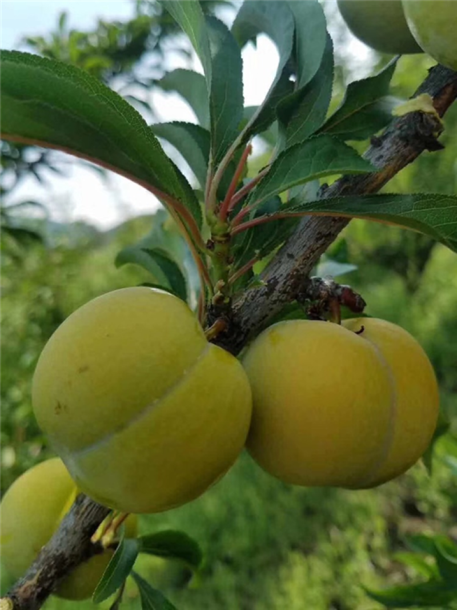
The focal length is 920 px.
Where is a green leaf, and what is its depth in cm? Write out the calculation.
Pixel: (225, 88)
Edge pixels: (216, 164), (221, 22)
Span in pixels = √((221 - 216)² + (164 - 22)²) = 142 px
True span ≈ 3.6 cm
Depth = focal length × true span / span in pixels = 920 × 3.6 / 142 = 23.3 cm
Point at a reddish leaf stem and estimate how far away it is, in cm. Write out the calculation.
Pixel: (234, 184)
Edge pixels: (220, 220), (249, 144)
Span in pixels = √((249 - 220)² + (220 - 144)²) = 81 px
True span ≈ 2.0 cm
Depth = focal length × true span / span in pixels = 920 × 2.0 / 81 = 22.7 cm
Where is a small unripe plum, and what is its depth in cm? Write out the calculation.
Pixel: (140, 402)
Edge pixels: (80, 309), (200, 493)
Span in pixels = √((200 - 80)² + (493 - 309)²) = 220 px
True span ≈ 4.8 cm
Depth = focal length × true span / span in pixels = 920 × 4.8 / 220 = 20.1 cm
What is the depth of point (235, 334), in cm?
22.9
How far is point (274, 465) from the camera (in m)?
0.221
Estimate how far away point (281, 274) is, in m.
0.232
